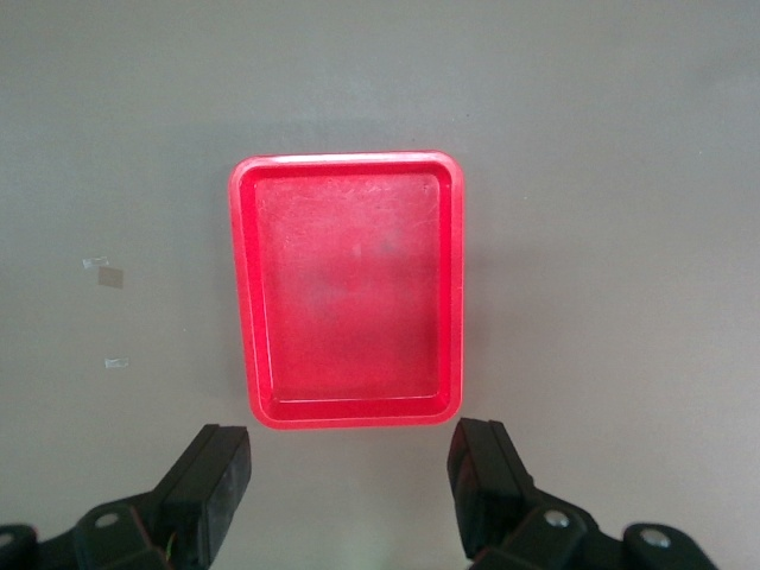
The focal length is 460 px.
**Does the shallow red plastic tray measure less than 0.6 meters from side to side?**
Yep

**How far away from the viewer does the shallow red plastic tray sit (meters)? Leave out the unit.**
0.554

